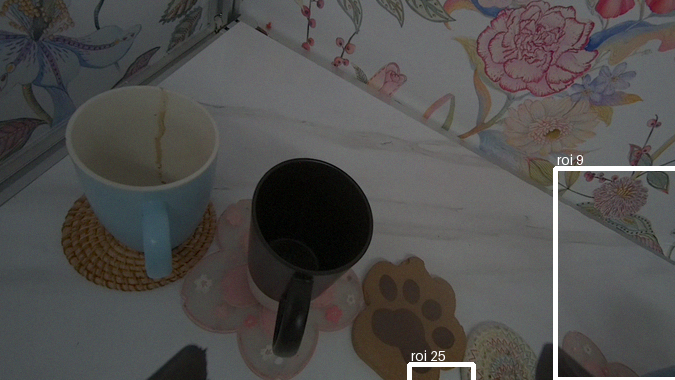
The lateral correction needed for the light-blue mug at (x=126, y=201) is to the left.
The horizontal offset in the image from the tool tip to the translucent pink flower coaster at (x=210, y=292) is one hundred thirty millimetres to the left.
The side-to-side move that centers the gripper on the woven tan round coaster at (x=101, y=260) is two hundred five millimetres to the left.
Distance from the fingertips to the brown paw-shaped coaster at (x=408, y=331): two hundred fifty-one millimetres.
